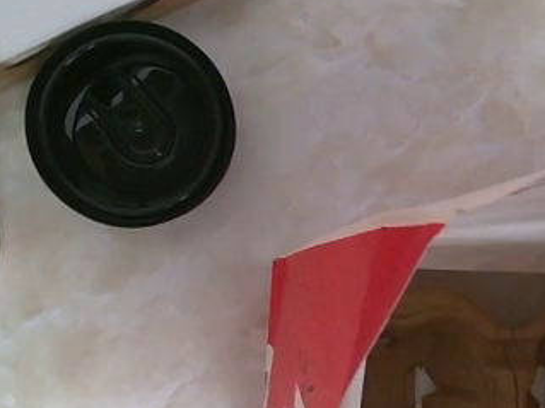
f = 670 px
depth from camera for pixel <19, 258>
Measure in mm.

Estimated at 329 mm.

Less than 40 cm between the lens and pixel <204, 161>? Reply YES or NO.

YES

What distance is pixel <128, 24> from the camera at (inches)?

Somewhere near 11.8 in.

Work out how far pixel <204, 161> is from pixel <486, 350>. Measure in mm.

That's roughly 157 mm.

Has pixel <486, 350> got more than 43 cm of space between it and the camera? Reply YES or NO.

NO

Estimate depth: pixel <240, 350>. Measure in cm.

Pixel <240, 350> sits about 33.0 cm away.

